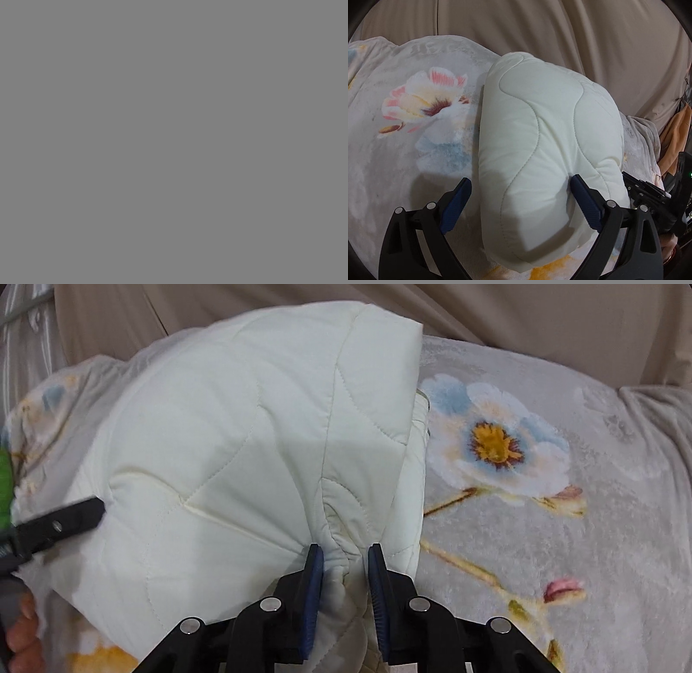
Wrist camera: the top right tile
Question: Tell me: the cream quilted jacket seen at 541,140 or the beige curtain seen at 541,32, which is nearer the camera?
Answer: cream quilted jacket

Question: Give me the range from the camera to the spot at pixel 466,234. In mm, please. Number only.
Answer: 102

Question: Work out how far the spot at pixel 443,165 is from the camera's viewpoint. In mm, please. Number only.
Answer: 143

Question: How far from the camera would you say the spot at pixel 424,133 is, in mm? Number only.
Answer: 159

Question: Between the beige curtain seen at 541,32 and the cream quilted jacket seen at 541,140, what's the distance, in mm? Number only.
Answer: 347

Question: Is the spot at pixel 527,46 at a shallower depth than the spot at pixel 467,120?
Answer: no

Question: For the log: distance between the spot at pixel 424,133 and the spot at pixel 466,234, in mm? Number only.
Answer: 147

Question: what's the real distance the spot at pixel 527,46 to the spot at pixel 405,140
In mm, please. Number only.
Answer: 385

